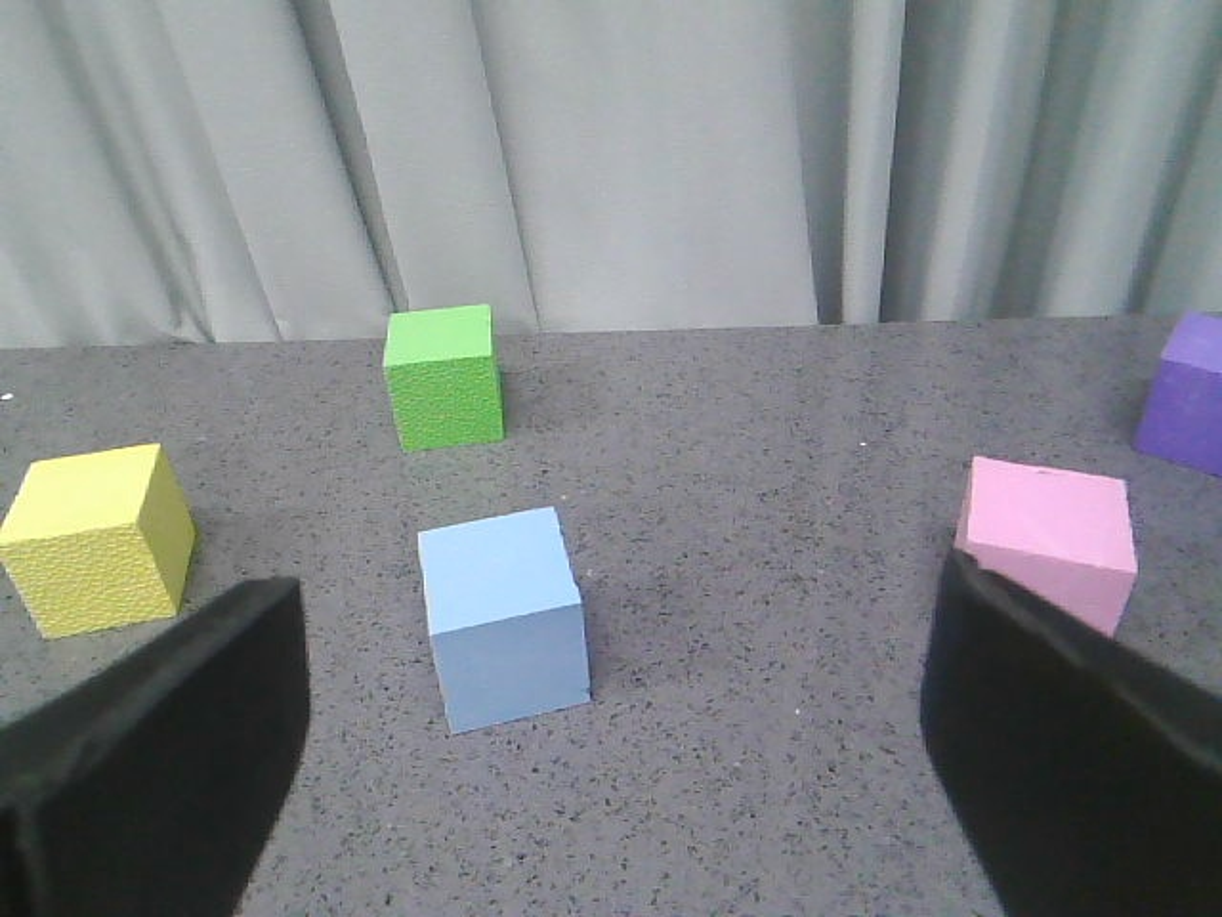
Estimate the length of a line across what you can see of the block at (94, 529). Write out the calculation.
Actual size ≈ 8.3 cm
Opposite edges: (82, 456), (111, 625)
Size in the image = sqrt((111 - 82)^2 + (625 - 456)^2) = 171 px
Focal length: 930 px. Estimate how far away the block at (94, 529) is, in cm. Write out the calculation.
Depth = focal length * actual size / size in the image = 930 * 8.3 / 171 = 45.1 cm
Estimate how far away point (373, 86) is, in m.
0.557
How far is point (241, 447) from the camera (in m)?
0.567
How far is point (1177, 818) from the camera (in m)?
0.067
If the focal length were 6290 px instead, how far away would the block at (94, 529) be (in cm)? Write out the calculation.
Depth = focal length * actual size / size in the image = 6290 * 8.3 / 171 = 305.3 cm
